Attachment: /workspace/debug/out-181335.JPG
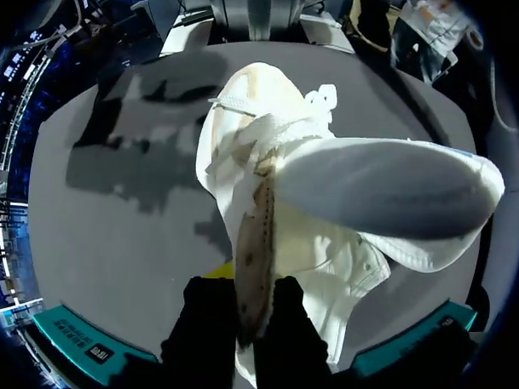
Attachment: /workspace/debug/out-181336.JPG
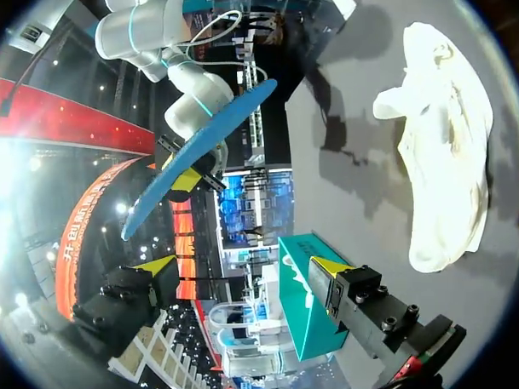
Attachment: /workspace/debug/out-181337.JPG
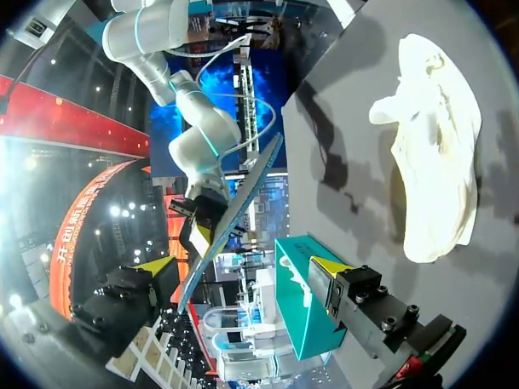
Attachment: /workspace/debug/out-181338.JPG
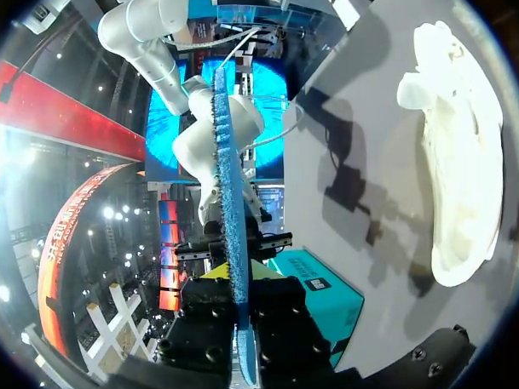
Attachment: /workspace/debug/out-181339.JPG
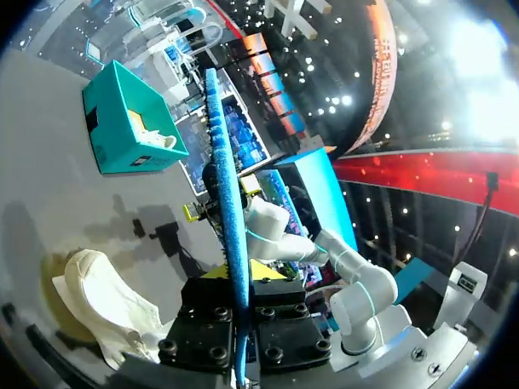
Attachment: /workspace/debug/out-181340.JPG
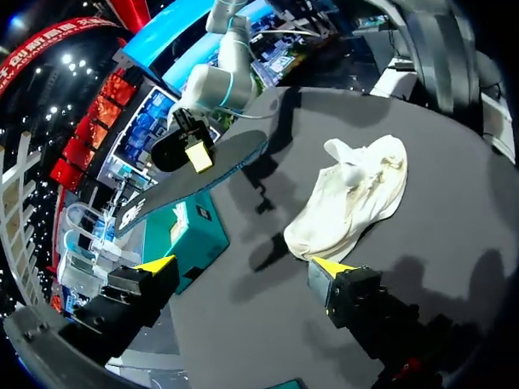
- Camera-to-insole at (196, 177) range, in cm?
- 20.2cm
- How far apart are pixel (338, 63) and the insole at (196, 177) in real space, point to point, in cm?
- 270.5cm
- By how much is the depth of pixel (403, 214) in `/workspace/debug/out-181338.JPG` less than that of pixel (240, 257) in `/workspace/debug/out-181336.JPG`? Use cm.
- 586.5cm
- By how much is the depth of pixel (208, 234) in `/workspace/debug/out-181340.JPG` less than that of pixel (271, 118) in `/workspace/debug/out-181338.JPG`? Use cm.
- 176.2cm
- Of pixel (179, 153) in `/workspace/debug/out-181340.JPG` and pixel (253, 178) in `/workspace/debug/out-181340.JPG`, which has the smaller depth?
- Pixel (179, 153) in `/workspace/debug/out-181340.JPG`
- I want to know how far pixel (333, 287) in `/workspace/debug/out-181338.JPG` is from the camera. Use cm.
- 36.4cm
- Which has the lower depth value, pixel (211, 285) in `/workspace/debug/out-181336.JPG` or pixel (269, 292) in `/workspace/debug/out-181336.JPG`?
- Pixel (269, 292) in `/workspace/debug/out-181336.JPG`
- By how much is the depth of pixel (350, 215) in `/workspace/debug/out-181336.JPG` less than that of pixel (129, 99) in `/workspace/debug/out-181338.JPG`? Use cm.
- 343.9cm
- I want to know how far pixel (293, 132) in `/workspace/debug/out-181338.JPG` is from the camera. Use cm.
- 73.9cm
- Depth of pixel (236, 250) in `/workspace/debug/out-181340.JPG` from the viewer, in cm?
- 46.4cm
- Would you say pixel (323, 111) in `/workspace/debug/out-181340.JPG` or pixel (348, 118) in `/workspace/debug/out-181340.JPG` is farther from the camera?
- Pixel (323, 111) in `/workspace/debug/out-181340.JPG`
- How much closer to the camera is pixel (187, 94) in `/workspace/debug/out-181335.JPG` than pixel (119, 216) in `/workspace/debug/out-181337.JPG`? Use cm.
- 363.3cm
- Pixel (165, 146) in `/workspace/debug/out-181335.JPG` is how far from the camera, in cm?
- 23.3cm
